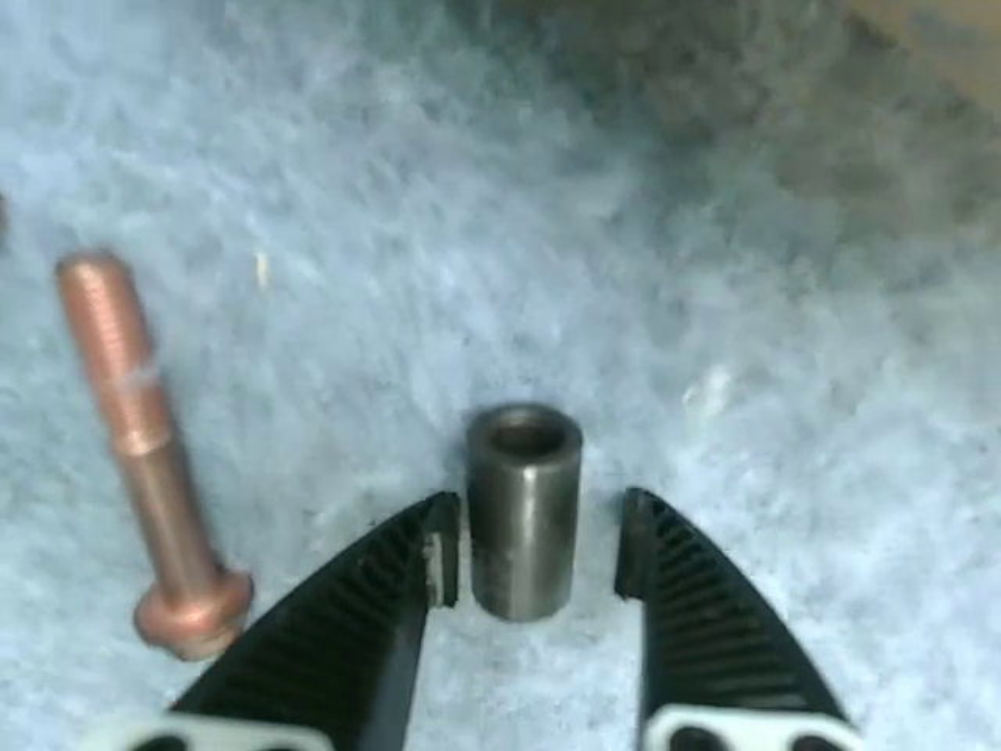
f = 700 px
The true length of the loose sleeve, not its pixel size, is 0.037 m.
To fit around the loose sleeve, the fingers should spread 0.017 m.
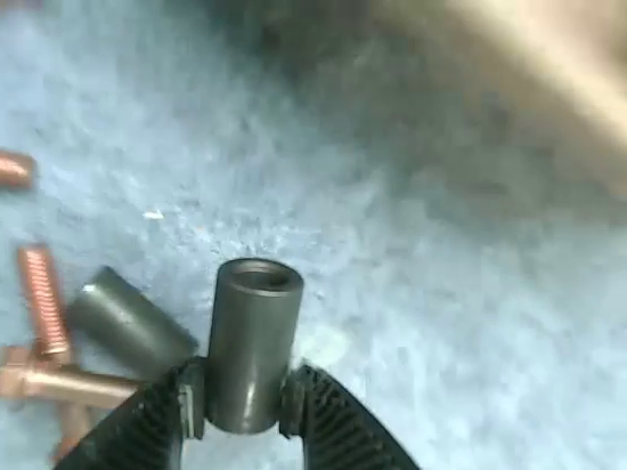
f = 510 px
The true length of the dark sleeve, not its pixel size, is 0.039 m.
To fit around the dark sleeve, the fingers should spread 0.018 m.
